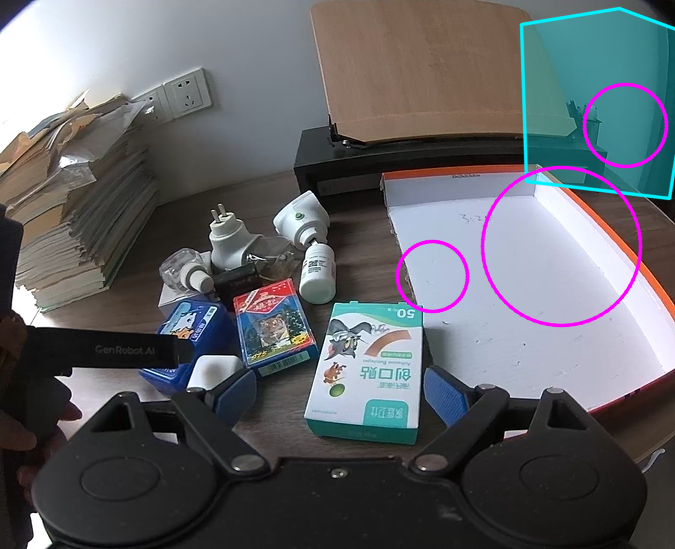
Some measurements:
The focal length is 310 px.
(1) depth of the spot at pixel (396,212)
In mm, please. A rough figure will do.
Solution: Depth: 385 mm.
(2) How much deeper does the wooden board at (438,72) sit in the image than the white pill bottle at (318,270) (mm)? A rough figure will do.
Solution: My estimate is 70 mm.
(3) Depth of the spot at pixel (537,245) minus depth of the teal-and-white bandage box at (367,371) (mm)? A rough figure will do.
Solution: Just about 103 mm.
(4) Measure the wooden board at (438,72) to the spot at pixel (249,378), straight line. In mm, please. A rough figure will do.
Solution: ~456 mm
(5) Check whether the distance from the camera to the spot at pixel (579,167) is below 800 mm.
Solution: Yes
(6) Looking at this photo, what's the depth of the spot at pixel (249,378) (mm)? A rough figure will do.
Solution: About 119 mm.
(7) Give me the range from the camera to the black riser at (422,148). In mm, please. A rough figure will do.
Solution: Approximately 352 mm.
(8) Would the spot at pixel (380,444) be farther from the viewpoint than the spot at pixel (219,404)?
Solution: Yes
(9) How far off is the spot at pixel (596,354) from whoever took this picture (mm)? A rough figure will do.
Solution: Close to 199 mm.
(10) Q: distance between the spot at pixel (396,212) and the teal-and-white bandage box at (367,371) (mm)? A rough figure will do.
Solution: About 247 mm apart.
